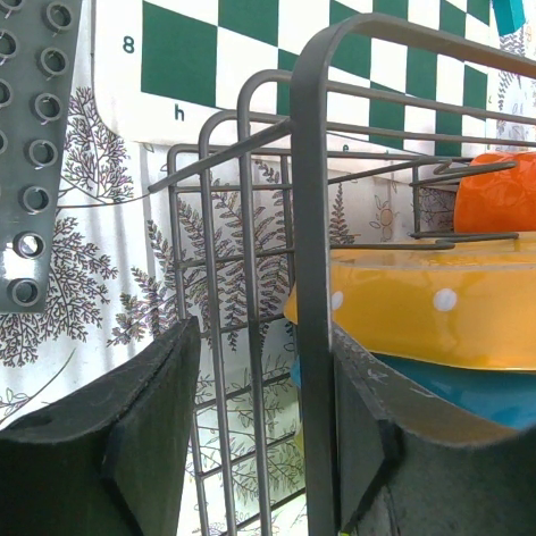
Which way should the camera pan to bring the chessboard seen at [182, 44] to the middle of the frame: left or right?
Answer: Left
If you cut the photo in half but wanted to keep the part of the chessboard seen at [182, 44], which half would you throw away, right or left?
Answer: Right
